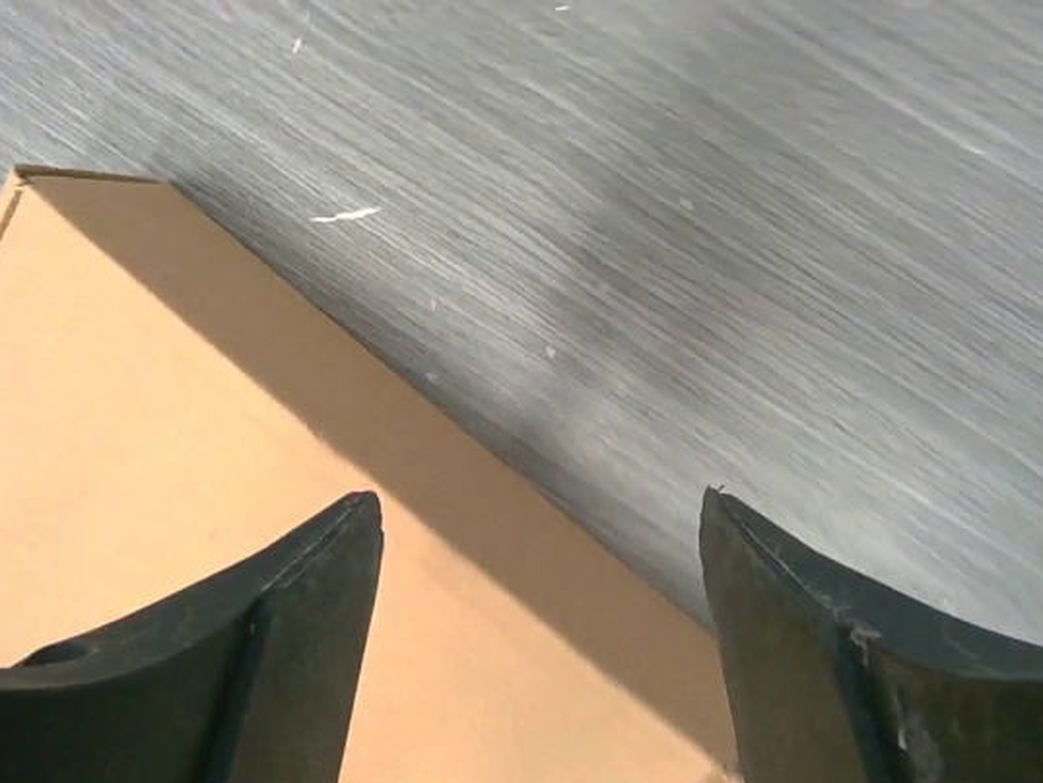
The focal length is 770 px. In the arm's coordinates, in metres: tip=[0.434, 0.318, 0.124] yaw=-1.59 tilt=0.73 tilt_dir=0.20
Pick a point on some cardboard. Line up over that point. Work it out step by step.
Cardboard: at (152, 408)
Where the gripper would land: (599, 414)
Error right in the picture ≈ -0.120 m
Error up in the picture ≈ 0.009 m
Picture right, in the arm's axes = (cos(yaw), sin(yaw)) = (cos(-1.59), sin(-1.59)) = (-0.019, -1.000)
Picture up, in the arm's axes = (-sin(yaw), cos(yaw)) = (1.000, -0.019)
Move = error right × picture right + error up × picture up = -0.120 × (-0.019, -1.000) + 0.009 × (1.000, -0.019) = (0.011, 0.120) m
Goal = tip + move = (0.434, 0.318) + (0.011, 0.120) = (0.445, 0.438) m
Distance to move = √(0.011² + 0.120²) = 0.121 m
Already lined up (within 0.02 m)? 0.121 ≥ 0.02, so no
